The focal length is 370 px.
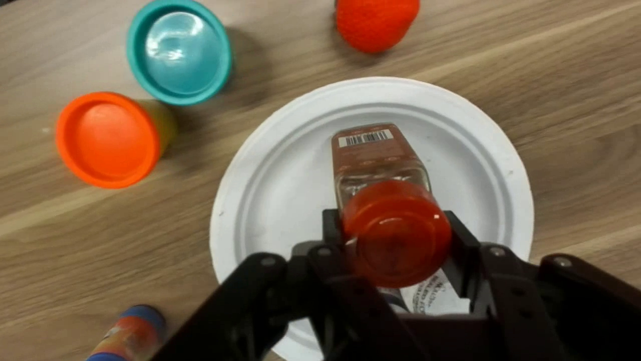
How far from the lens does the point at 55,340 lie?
0.292 meters

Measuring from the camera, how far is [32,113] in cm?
24.2

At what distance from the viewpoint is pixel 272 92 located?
241 mm

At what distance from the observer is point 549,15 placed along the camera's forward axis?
231mm

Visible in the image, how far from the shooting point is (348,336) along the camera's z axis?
0.085 meters

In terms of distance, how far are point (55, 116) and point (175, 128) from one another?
3.18 inches

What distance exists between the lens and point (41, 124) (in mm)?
244

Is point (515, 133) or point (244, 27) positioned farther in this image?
point (515, 133)

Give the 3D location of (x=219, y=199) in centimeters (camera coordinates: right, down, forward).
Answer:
(-6.6, 1.1, 23.7)

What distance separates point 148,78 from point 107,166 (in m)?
0.055

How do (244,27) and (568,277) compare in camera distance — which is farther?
(244,27)

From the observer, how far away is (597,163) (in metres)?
0.258

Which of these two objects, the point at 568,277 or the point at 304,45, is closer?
the point at 568,277

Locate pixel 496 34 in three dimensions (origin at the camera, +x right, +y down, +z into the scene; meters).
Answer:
(0.111, -0.094, 0.234)

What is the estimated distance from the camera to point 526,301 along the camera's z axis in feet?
0.305

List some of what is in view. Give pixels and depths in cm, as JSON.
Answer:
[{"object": "red cap", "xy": [398, 235], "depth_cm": 14.0}]

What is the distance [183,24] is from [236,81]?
2.32 inches

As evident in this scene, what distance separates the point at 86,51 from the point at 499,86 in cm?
26.7
